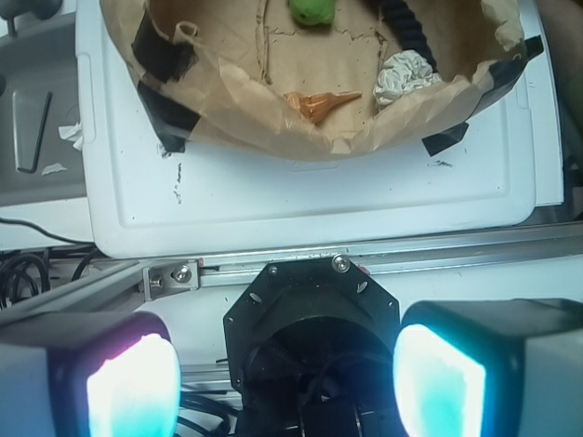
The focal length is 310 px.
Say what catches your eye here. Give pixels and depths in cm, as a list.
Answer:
- white paper [404, 75]: 24.2 cm
- white tabletop [309, 194]: 28.5 cm
- brown paper bag [271, 126]: 15.9 cm

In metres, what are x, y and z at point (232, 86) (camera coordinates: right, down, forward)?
(-0.029, -0.067, 0.153)

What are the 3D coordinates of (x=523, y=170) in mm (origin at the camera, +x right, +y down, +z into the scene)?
(223, -46, 289)

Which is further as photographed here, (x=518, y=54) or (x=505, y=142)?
(x=505, y=142)

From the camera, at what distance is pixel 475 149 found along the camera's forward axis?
0.288 m

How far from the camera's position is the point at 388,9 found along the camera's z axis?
0.813ft

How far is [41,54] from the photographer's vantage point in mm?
304

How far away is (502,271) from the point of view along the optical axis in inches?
11.29

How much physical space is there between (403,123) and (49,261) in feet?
1.195

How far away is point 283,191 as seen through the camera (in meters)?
0.285

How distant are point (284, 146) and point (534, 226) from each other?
0.269 m

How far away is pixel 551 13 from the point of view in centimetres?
28.7

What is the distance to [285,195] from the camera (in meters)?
0.285

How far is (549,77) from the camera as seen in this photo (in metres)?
0.291

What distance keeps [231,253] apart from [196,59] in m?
0.176

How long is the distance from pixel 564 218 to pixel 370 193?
199mm

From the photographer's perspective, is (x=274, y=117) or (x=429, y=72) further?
(x=429, y=72)
